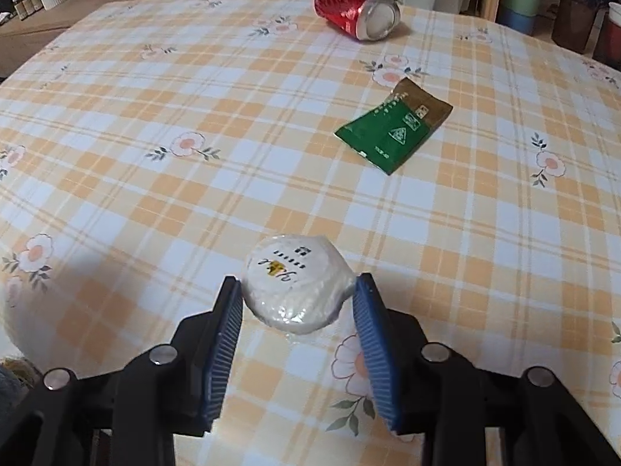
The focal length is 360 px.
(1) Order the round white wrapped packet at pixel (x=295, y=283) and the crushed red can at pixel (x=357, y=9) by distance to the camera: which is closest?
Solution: round white wrapped packet
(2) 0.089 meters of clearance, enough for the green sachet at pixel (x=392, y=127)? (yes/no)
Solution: yes
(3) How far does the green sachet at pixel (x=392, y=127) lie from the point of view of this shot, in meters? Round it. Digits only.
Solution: 0.28
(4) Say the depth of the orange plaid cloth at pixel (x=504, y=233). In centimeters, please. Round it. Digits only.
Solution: 23
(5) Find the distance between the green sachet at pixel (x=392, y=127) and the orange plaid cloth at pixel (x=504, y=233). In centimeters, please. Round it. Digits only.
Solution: 12
